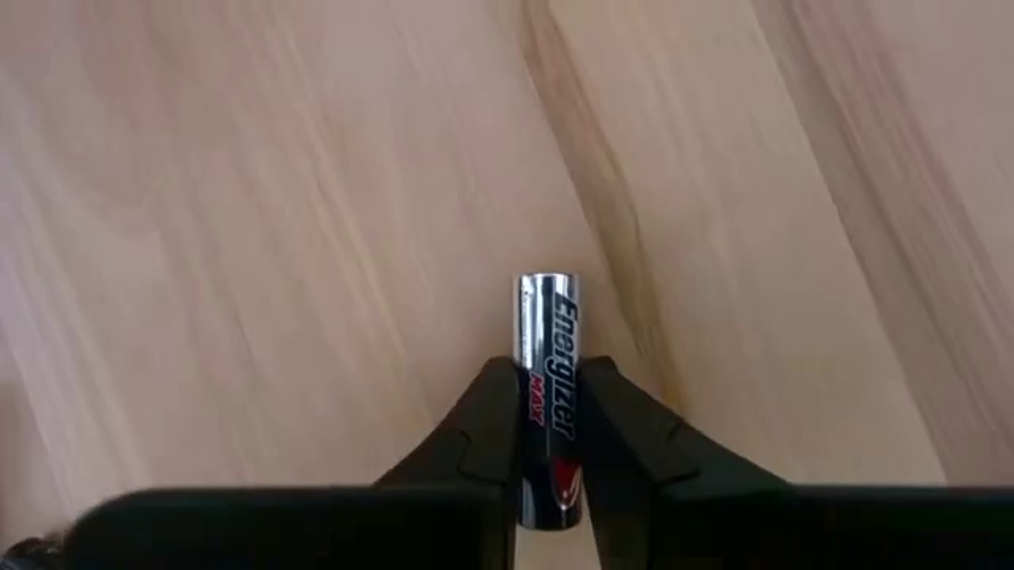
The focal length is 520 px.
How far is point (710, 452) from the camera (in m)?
0.06
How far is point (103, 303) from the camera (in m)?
0.10
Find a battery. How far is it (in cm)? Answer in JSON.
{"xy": [547, 309], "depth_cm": 7.7}
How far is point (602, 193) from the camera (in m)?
0.08
